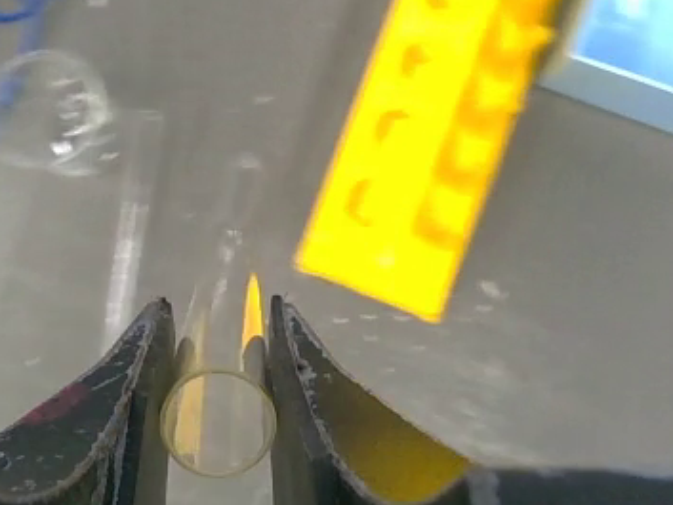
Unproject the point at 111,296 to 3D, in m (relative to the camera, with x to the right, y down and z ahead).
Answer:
(-0.127, 0.025, 0.411)

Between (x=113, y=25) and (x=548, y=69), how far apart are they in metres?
0.24

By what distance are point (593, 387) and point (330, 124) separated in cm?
19.7

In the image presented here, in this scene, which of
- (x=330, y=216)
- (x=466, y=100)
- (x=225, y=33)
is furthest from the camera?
(x=225, y=33)

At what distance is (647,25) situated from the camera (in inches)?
16.25

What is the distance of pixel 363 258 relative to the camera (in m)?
0.32

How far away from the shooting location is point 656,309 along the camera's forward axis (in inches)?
16.36

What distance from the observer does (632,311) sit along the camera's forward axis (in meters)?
0.41

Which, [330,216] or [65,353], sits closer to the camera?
[330,216]

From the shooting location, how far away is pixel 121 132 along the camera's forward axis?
0.41m

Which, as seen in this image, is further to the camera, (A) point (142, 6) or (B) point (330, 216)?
(A) point (142, 6)

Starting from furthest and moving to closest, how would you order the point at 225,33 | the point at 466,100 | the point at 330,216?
the point at 225,33 > the point at 466,100 > the point at 330,216

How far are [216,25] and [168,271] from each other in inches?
5.60

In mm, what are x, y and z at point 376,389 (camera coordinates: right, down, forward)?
(20, 74, 413)

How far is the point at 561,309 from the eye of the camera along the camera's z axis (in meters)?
0.41

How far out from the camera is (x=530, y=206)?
416 mm

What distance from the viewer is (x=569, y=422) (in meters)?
0.41

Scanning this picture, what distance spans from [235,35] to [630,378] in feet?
0.92

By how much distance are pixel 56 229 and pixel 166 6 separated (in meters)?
0.14

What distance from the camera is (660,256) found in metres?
0.42

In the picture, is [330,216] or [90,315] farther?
[90,315]

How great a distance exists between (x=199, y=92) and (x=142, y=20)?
2.16 inches

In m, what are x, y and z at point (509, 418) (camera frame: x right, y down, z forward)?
(0.090, 0.087, 0.413)
